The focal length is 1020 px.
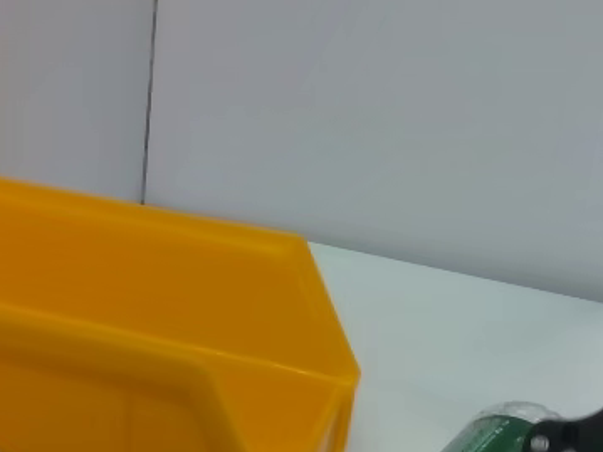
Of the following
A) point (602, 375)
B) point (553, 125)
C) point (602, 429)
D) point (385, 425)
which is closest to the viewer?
point (602, 429)

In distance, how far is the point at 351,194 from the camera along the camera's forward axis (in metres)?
0.806

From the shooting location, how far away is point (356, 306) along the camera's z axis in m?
0.698

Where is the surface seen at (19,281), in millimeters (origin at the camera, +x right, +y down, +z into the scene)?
(-131, 26, 473)

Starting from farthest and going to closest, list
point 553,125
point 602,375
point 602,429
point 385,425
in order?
point 553,125 → point 602,375 → point 385,425 → point 602,429

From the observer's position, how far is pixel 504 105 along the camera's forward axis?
760 millimetres

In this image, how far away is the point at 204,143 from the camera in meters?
0.822

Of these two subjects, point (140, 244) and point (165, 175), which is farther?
point (165, 175)

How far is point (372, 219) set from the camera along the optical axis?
2.652 feet

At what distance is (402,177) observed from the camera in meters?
0.793

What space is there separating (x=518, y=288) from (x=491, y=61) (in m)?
0.168

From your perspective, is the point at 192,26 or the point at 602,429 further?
the point at 192,26

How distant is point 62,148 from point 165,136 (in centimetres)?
13.8

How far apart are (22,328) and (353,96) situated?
1.587ft

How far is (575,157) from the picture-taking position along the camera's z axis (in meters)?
0.760

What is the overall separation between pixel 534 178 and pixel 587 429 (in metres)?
0.492

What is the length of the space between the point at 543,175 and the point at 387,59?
0.144 meters

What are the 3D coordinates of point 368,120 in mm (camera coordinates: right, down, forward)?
(51, -80, 786)

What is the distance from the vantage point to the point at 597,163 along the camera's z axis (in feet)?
2.489

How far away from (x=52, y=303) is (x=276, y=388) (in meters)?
0.112

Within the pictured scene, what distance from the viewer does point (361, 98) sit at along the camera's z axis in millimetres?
783

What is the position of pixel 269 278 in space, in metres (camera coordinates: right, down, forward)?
(-0.014, 0.023, 0.453)

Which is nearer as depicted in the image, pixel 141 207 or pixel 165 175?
pixel 141 207
